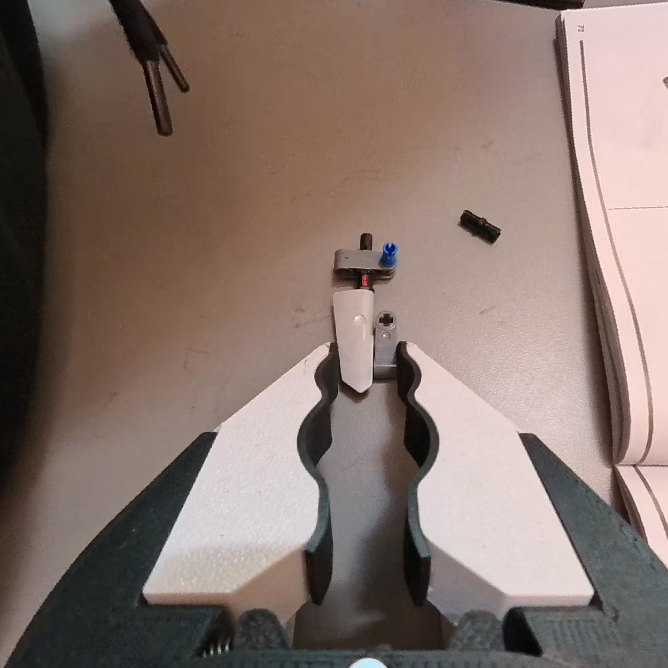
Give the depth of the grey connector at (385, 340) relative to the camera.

~154 mm

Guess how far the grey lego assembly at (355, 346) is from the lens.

~152 mm

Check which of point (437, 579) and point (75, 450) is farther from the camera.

point (75, 450)

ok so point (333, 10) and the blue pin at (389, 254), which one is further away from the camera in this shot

point (333, 10)

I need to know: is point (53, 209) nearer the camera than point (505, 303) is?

no

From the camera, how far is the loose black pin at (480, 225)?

~165 mm

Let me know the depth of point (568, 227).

~162 mm

